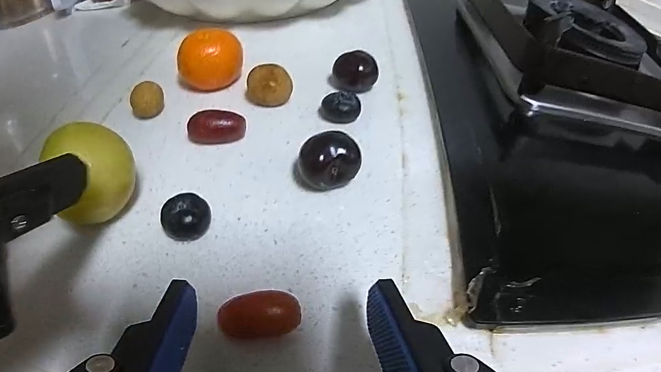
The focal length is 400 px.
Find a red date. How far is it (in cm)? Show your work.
Position in the image: (216, 126)
Opposite edges: (186, 127), (246, 127)
Span in the image = 246 - 186 = 60 px
Physical span: about 3.3 cm
Distance from the camera = focal length * physical span / span in the image = 400 * 3.3 / 60 = 22.0 cm
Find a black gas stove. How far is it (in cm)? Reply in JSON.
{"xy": [598, 124], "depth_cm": 20.9}
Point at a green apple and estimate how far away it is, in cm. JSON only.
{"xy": [96, 173], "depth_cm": 15.7}
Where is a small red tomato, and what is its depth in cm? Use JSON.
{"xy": [260, 313], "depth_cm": 13.1}
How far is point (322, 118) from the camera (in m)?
0.23
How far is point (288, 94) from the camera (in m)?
0.23
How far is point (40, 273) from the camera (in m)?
0.16
